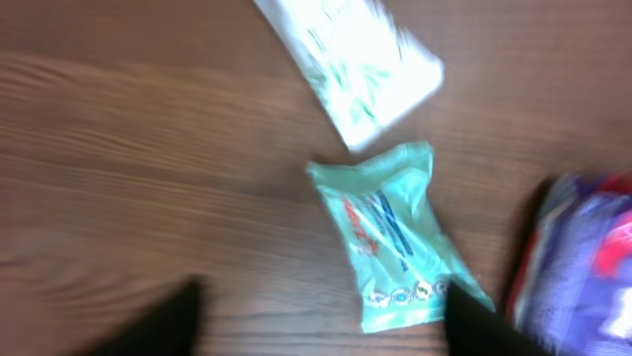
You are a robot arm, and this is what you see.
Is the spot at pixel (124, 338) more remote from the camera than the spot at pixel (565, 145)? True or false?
False
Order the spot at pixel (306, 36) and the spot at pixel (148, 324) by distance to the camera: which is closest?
The spot at pixel (148, 324)
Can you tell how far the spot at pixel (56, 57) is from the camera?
23.2cm
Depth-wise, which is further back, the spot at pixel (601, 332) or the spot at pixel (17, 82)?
The spot at pixel (17, 82)
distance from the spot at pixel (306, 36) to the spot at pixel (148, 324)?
16.3cm
